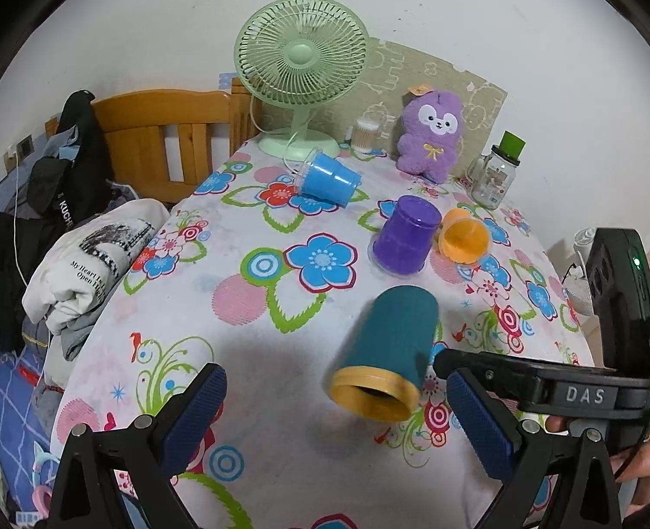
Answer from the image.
### In terms of depth, which comes first from the camera: the spot at (249, 219) or the spot at (424, 504)? Tell me briefly.
Going with the spot at (424, 504).

### In terms of depth, which comes first from the camera: the spot at (482, 301) or the spot at (386, 84)? Tell me briefly.
Going with the spot at (482, 301).

### In terms of depth, which comes first from the camera: the spot at (191, 378) or the spot at (209, 395)? Tell me briefly.
Going with the spot at (209, 395).

### Given 30 centimetres, is the spot at (472, 474) nearer the camera than that? Return a boolean.
True

